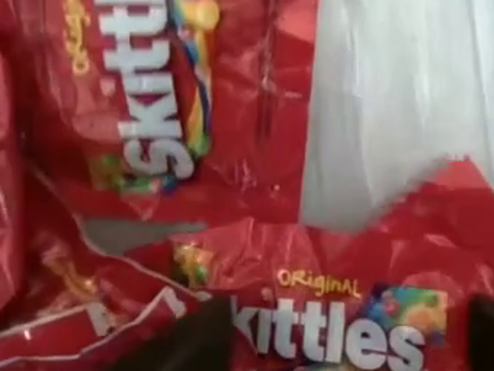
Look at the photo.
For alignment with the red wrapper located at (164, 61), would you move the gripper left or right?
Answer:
Horizontally, the red wrapper located at (164, 61) is offset from the gripper to the left.
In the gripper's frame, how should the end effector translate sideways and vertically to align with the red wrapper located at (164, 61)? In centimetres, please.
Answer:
The alignment correction needed for the red wrapper located at (164, 61) in gripper coordinates is 4.1 centimetres left and 5.6 centimetres up.
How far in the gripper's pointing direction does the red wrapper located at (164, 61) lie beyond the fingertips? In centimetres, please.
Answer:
The axial distance from the jaws to the red wrapper located at (164, 61) is 0.8 centimetres.
